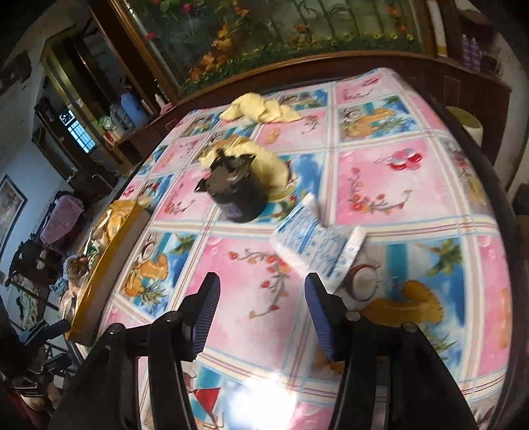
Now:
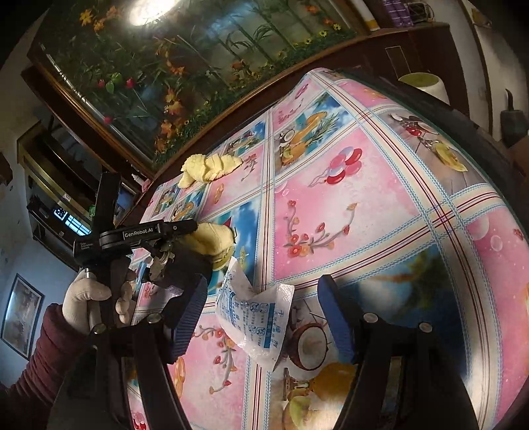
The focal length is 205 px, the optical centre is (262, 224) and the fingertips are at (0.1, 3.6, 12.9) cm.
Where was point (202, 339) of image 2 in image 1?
[247, 263]
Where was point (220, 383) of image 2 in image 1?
[265, 308]
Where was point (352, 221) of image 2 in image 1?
[406, 201]
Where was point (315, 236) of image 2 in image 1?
[375, 201]
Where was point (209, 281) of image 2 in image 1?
[262, 210]
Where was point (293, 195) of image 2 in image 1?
[357, 164]
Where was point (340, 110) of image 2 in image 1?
[409, 117]
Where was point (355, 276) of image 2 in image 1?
[404, 239]
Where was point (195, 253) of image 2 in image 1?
[258, 180]
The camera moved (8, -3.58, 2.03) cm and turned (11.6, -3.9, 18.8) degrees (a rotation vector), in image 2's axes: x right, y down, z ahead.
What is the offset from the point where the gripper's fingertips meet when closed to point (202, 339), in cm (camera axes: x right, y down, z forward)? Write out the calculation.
Same point in image 1: (247, 263)
Lens distortion: too large to triangulate
Depth: about 17.8 cm
Right of the camera: about -6.1 cm
Down from the camera: about 11.6 cm
Offset = (right, down, depth) - fingertips = (-6.1, 11.6, 17.8) - (0.1, 3.6, 12.9) = (-6.2, 8.0, 4.9) cm
If I closed now, would that point be between the fingertips? no
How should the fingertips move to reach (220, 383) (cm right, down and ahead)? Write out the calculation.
Same point in image 1: (265, 308)
Lens distortion: too large to triangulate
Depth: about 13.4 cm
Right of the camera: about -3.6 cm
Down from the camera: about 13.6 cm
Offset = (right, down, depth) - fingertips = (-3.6, 13.6, 13.4) - (0.1, 3.6, 12.9) = (-3.7, 10.0, 0.5) cm
If I closed now, would that point be between the fingertips? no
